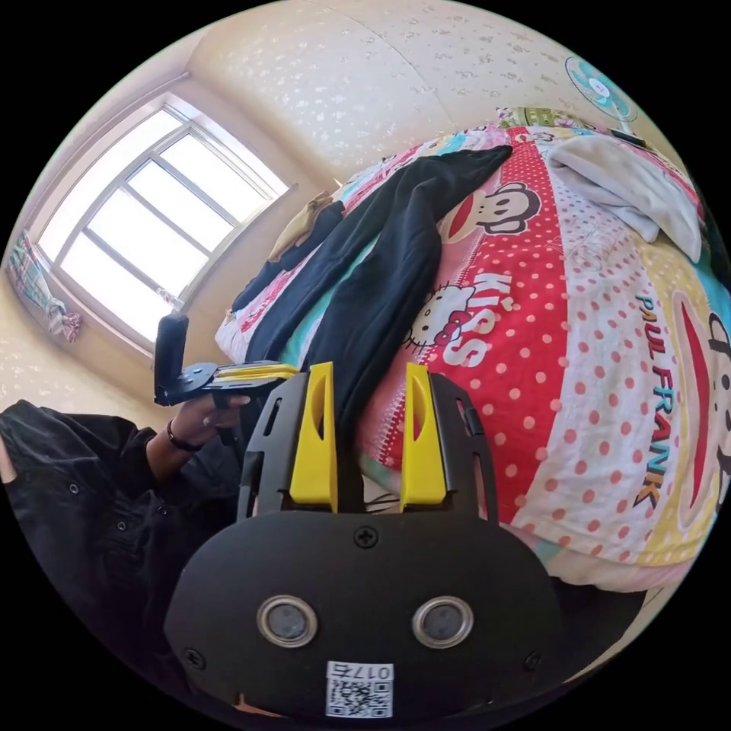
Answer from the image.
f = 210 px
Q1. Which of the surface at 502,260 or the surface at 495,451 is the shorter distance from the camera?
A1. The surface at 495,451

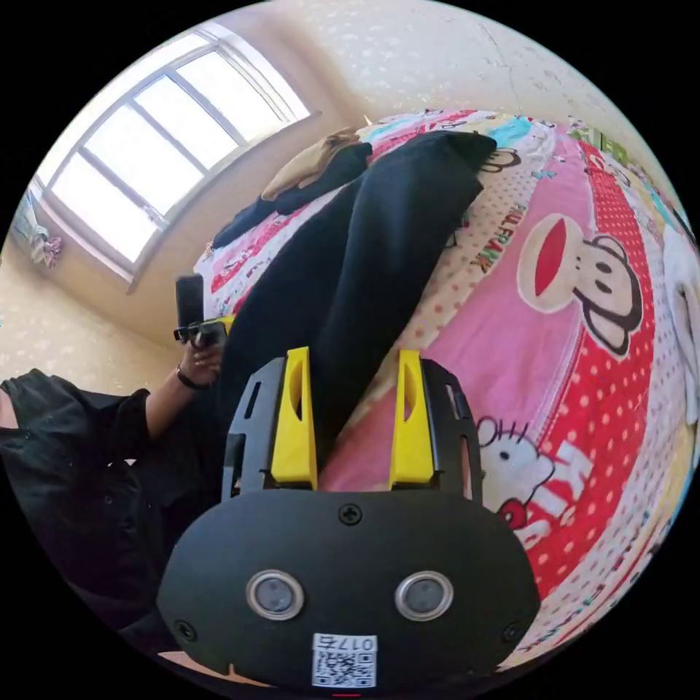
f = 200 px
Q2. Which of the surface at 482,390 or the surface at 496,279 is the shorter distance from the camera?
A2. The surface at 482,390

